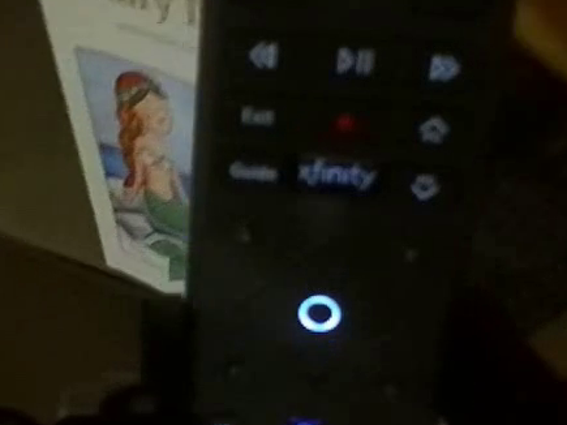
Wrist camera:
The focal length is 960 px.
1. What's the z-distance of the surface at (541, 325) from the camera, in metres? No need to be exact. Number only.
0.43
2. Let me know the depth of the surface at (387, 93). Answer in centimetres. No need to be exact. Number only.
15
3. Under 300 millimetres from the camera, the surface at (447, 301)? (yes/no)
yes
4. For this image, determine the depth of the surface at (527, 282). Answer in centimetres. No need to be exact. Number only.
41
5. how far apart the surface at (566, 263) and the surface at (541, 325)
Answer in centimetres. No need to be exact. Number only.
4
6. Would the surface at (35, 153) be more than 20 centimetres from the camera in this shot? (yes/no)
yes
